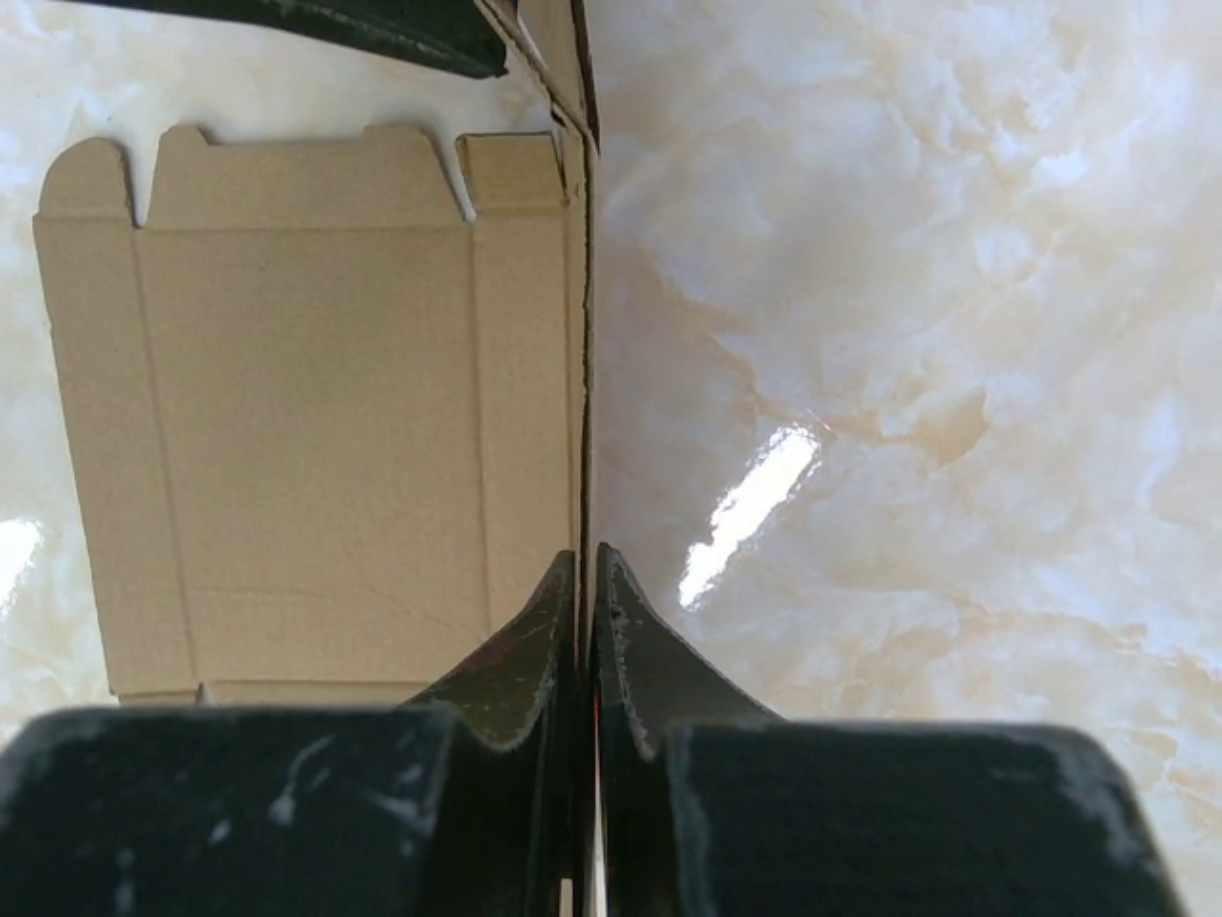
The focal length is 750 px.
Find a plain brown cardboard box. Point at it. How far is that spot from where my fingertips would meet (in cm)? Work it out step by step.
Where the fingertips would meet: pixel (592, 566), depth ≈ 14.9 cm
Plain brown cardboard box: pixel (325, 373), depth ≈ 18.9 cm
Ahead = object depth - fingertip depth = 18.9 - 14.9 = 4.0 cm
Right of the fingertips ≈ -6.9 cm
Down from the fingertips ≈ -4.3 cm
Straight-line distance = √(ahead² + right² + down²) = √(4.0² + (-6.9)² + (-4.3)²) = 9.1 cm
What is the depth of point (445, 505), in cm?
19.7
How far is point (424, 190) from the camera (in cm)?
17.9
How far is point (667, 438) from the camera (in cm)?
19.2
